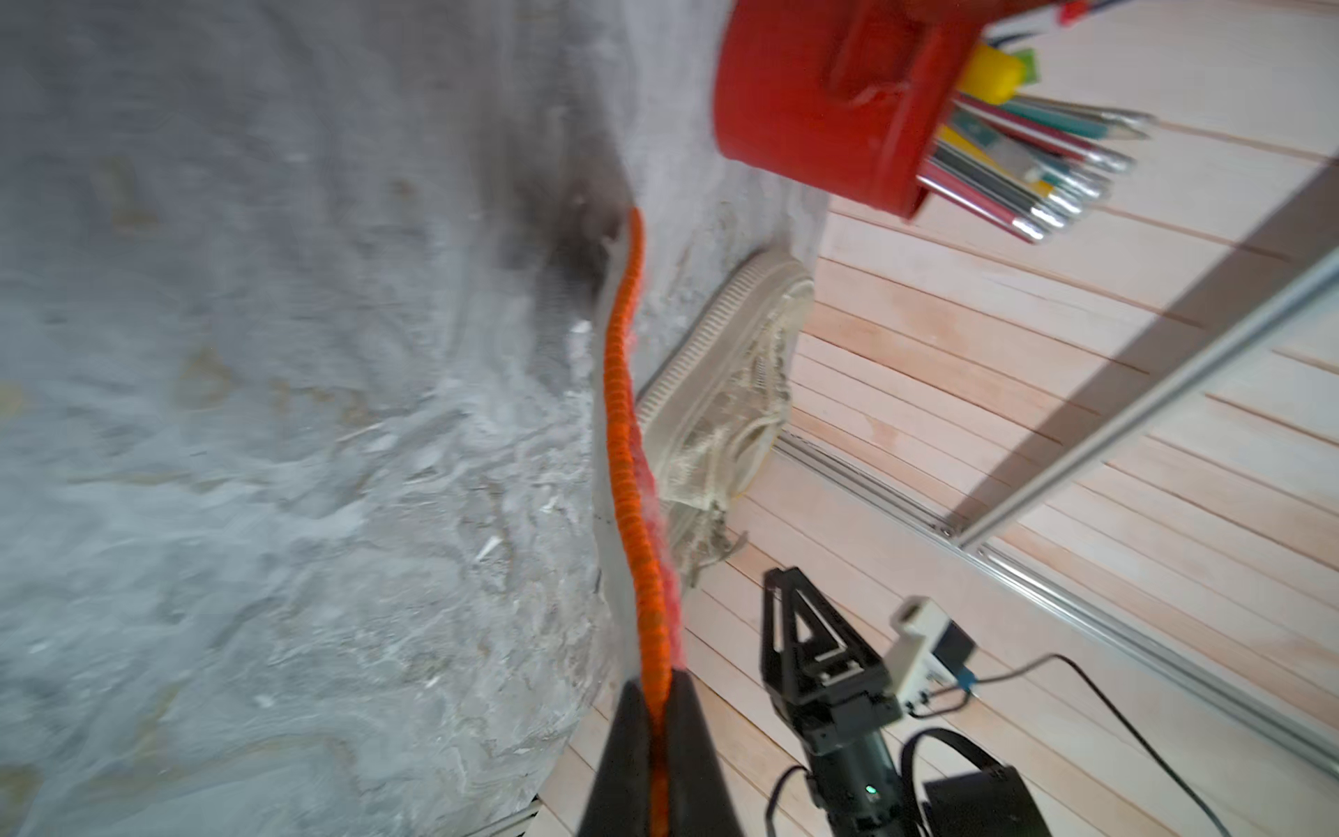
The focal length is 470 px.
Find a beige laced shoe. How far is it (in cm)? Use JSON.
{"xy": [713, 405], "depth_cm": 34.4}
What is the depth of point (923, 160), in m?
0.209
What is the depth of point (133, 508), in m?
0.125
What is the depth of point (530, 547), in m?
0.312
